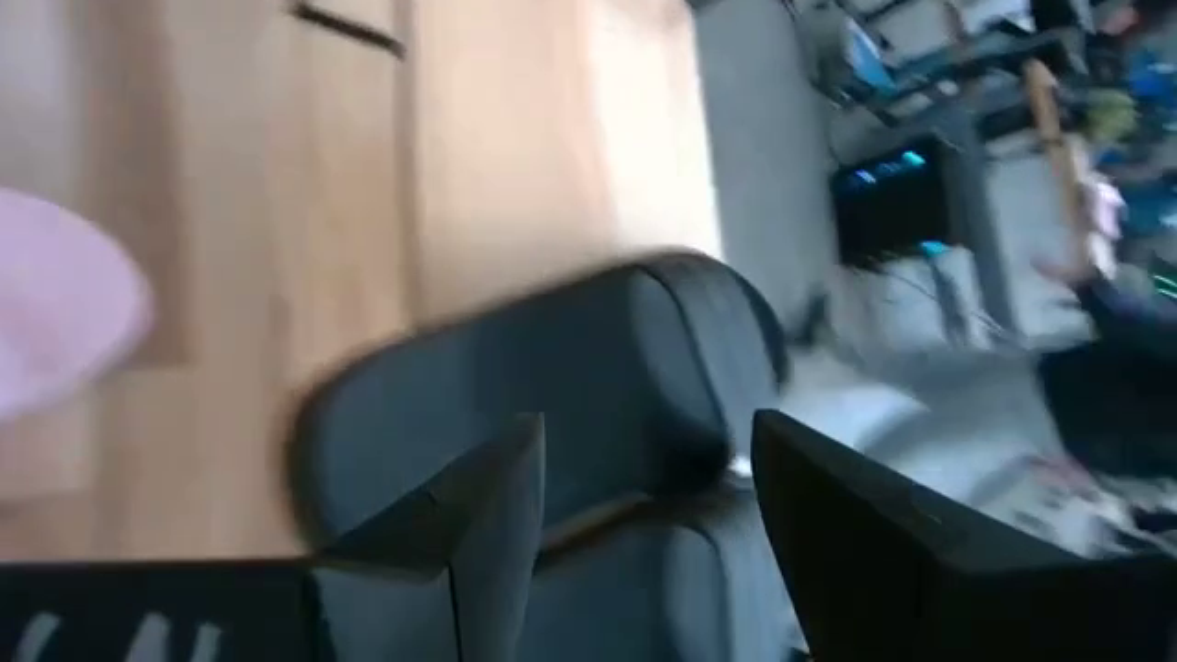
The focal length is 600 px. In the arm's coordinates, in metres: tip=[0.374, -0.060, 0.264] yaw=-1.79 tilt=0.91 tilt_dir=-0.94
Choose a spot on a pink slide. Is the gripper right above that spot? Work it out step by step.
Pink slide: at (76, 293)
Where the gripper would land: (281, 475)
Offset right in the picture ≈ -0.096 m
Offset up in the picture ≈ 0.069 m
Picture right, in the arm's axes = (cos(yaw), sin(yaw)) = (cos(-1.79), sin(-1.79)) = (-0.217, -0.976)
Picture up, in the arm's axes = (-sin(yaw), cos(yaw)) = (0.976, -0.217)
Move = offset right · picture right + offset up · picture up = -0.096 · (-0.217, -0.976) + 0.069 · (0.976, -0.217) = (0.088, 0.079) m
Goal = tip + move = (0.374, -0.060) + (0.088, 0.079) = (0.462, 0.019) m
Distance to move = √(0.088² + 0.079²) = 0.118 m
Lined up (within 0.02 m)? 0.118 ≥ 0.02, so no
